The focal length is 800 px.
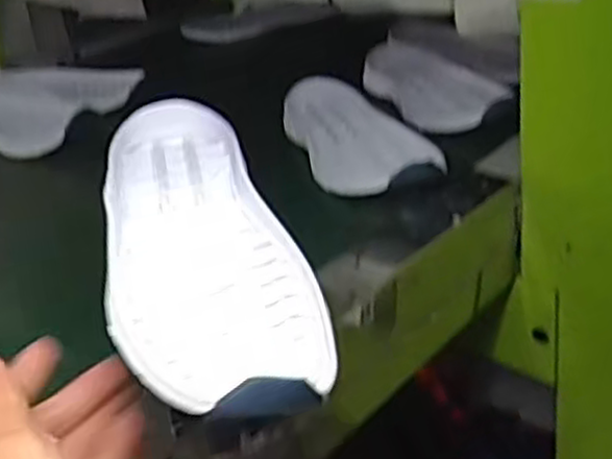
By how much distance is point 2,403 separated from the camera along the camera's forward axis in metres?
0.291

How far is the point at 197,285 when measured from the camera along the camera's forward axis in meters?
0.348

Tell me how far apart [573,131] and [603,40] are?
0.065m

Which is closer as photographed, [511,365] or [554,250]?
[554,250]

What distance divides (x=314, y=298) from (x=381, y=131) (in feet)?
1.080

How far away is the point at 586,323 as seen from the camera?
57.0 centimetres

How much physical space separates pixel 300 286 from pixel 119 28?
78.3 cm

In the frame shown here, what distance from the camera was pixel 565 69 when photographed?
495 mm

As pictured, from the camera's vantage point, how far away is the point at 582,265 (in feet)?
1.789

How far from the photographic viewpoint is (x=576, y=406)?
2.021ft

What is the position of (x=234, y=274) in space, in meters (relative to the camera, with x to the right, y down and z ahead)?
(-0.032, 0.020, 0.355)

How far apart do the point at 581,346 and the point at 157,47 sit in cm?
67.5

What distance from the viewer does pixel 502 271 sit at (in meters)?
0.598

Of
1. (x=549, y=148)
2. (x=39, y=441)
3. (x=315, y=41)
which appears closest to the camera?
(x=39, y=441)

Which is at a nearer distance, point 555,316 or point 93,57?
point 555,316

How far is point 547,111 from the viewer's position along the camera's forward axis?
0.517 meters

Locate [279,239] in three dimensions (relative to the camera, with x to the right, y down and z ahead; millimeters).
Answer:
(-12, 5, 366)

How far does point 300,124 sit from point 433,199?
18.7cm

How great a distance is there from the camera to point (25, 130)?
779mm

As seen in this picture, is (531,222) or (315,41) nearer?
(531,222)

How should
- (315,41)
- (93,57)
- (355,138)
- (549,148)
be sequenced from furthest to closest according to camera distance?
(93,57)
(315,41)
(355,138)
(549,148)

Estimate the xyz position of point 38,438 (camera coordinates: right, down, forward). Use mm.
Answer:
(-90, 70, 273)

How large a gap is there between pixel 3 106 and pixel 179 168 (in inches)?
18.71
